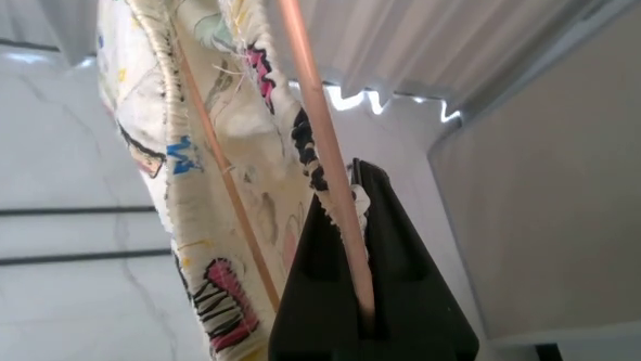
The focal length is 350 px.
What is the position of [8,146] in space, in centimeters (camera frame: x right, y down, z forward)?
(-95.3, -10.3, 106.2)

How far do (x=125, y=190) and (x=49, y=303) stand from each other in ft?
1.19

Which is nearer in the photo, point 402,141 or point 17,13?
point 17,13

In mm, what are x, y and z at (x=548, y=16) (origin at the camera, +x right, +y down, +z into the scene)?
(814, -585, 1247)

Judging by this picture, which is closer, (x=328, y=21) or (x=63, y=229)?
(x=63, y=229)

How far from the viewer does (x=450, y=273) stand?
4.409ft

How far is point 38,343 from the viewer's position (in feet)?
2.89

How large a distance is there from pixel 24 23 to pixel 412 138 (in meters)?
1.49

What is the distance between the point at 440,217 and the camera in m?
1.44

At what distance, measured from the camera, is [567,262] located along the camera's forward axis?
103.0 centimetres

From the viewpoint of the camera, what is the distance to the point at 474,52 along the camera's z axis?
1477 mm

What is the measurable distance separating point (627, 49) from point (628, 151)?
0.884 feet

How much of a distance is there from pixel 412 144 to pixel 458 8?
561 mm

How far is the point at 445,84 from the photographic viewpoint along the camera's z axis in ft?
5.40

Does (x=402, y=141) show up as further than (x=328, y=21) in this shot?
Yes

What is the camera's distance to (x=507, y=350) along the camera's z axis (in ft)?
4.16

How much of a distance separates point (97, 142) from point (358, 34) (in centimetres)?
98.0

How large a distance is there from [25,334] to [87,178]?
45.0 centimetres

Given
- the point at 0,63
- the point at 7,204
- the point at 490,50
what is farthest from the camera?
the point at 490,50

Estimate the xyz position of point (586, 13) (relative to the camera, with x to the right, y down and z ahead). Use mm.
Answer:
(878, -552, 1153)

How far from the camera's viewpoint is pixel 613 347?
1051mm

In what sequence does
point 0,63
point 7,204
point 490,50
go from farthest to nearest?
point 490,50 → point 0,63 → point 7,204

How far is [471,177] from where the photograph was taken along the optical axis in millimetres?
1358
